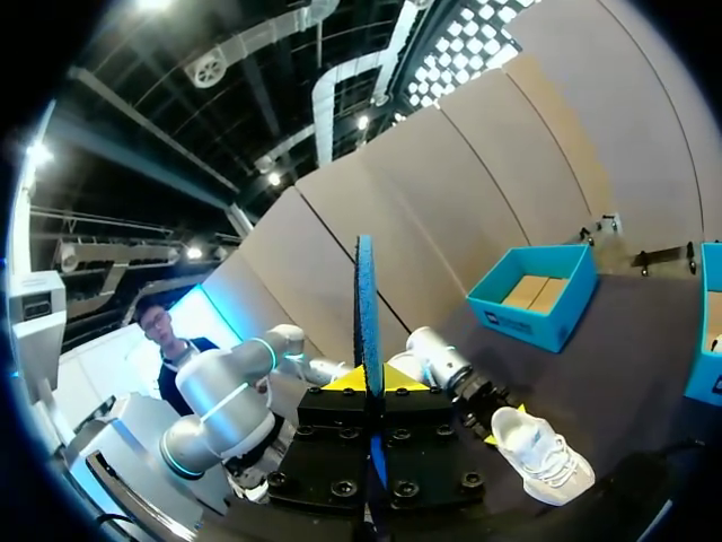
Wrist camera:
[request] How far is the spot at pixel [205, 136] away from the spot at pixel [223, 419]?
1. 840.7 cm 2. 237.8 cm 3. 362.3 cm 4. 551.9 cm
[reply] 4
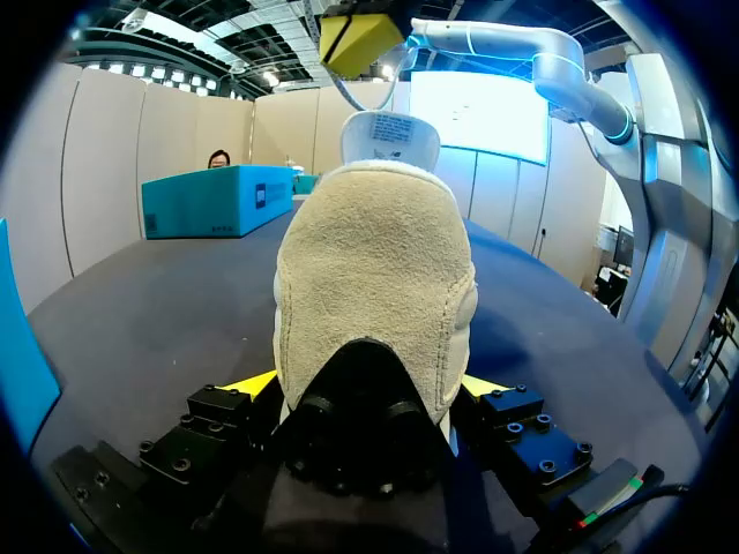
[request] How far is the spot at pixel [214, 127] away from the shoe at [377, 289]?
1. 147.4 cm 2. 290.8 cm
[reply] 2
